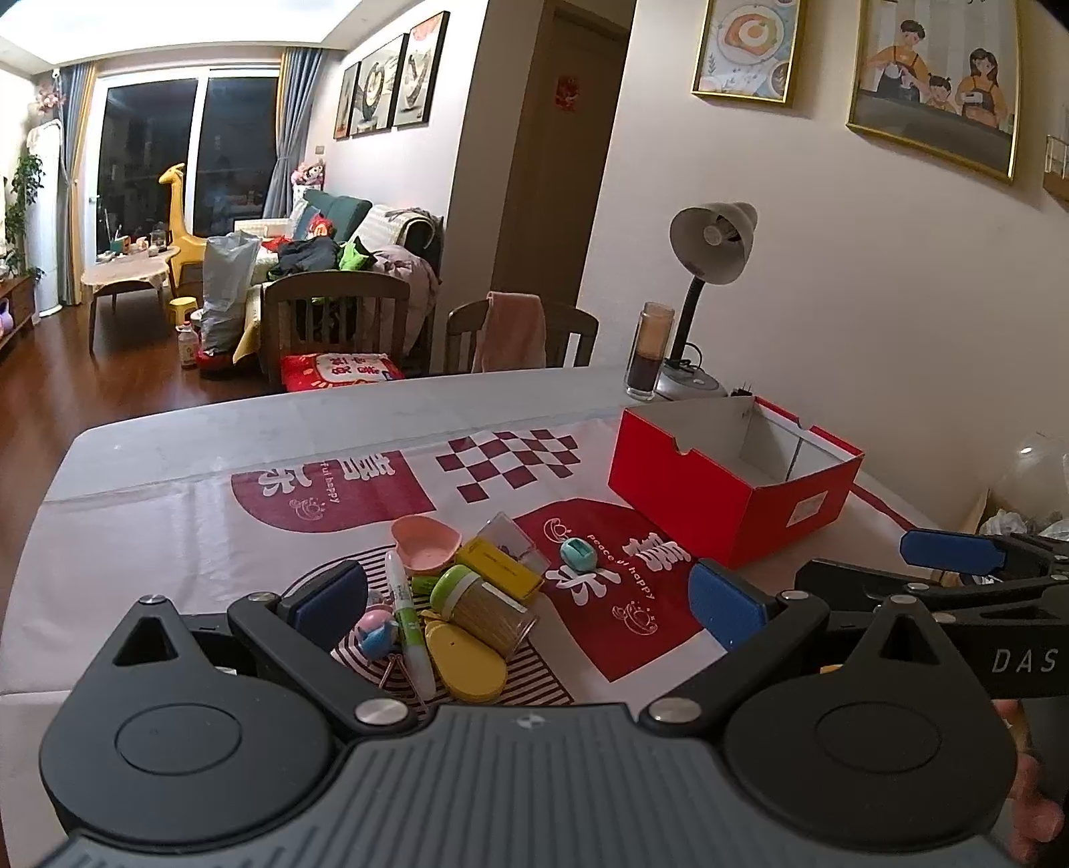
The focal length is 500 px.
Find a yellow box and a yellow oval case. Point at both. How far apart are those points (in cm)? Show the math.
Yellow box: at (480, 555), depth ~ 41.5 cm
Yellow oval case: at (473, 670), depth ~ 34.3 cm
Difference across the image ~ 7.3 cm
Depth difference = 41.5 - 34.3 = 7.2 cm
Straight-line distance = sqrt(difference across the image**2 + depth difference**2) = sqrt(7.3**2 + 7.2**2) = 10.3 cm
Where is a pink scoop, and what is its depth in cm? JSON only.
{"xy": [428, 543], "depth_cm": 47.5}
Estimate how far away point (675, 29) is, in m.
0.987
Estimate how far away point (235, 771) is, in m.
0.042
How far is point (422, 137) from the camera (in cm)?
225.2
